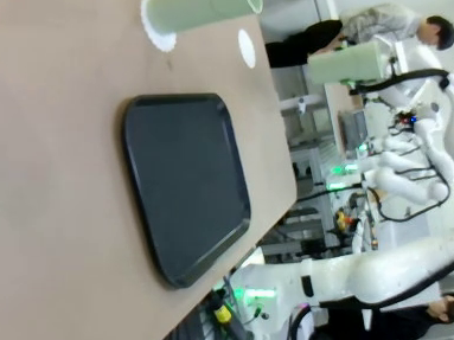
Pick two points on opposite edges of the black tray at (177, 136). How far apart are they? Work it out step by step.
Real size ≈ 26.4 cm
Opposite edges: (168, 95), (208, 269)
Apparent size = √((208 − 168)² + (269 − 95)²) = 179 px
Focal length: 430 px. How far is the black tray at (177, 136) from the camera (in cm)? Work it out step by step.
Depth = focal length × real size ÷ apparent size = 430 × 26.4 ÷ 179 = 63.4 cm
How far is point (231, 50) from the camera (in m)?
0.912
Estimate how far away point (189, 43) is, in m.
0.716
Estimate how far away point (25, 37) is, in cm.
36.8
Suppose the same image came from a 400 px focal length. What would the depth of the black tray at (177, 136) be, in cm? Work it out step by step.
Depth = focal length × real size ÷ apparent size = 400 × 26.4 ÷ 179 = 59.0 cm
